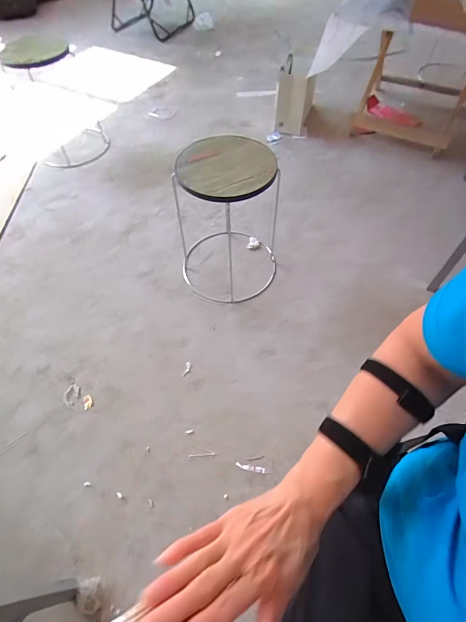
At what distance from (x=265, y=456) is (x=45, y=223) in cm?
120.6

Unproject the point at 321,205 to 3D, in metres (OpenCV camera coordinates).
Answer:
(0.350, -0.419, 1.353)

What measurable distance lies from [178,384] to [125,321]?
31.6cm

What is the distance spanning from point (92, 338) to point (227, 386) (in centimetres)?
47.4

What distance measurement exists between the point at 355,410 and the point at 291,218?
1.06 meters

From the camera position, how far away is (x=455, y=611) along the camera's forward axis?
272mm

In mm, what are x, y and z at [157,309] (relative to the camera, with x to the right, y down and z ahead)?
(-256, -4, 1161)

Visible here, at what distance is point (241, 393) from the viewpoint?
39.16 inches

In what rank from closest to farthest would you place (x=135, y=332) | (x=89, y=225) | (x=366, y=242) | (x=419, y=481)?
(x=419, y=481), (x=135, y=332), (x=366, y=242), (x=89, y=225)

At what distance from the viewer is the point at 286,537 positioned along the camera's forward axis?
0.981ft

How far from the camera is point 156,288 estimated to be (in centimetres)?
120.8

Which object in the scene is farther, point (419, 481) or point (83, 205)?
point (83, 205)

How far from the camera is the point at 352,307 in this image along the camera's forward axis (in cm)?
114.9

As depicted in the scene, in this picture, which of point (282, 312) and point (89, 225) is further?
point (89, 225)

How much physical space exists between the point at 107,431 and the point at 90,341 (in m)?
0.31

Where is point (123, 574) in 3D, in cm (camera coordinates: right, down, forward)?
(-23.3, 56.1, 73.0)

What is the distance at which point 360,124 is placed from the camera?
1.49 metres

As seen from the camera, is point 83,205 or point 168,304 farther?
point 83,205

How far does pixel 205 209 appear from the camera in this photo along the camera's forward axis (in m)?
1.42

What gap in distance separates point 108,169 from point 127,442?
117.8 centimetres

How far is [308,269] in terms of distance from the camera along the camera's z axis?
1.23m

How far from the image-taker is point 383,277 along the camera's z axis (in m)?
1.19

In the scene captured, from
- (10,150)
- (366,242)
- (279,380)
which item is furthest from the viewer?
(10,150)
